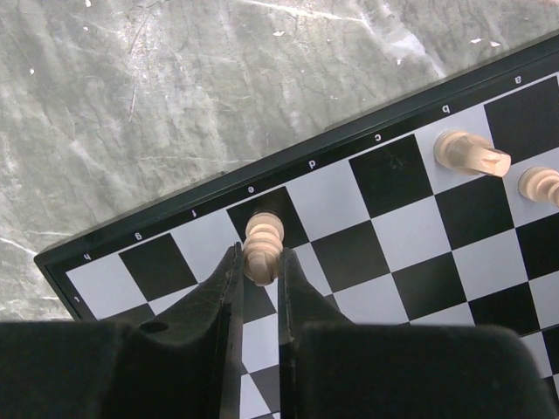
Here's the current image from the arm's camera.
Q1. Tell me the distance from the viewpoint to point (421, 298). No need to be exact.
A1. Approximately 20 cm.

Q2. Check if point (432, 90) is closer to camera than point (113, 241). (Y/N)
A2. Y.

Q3. How far does point (449, 266) sit from point (421, 298)? No need to be exact.
A3. Approximately 2 cm.

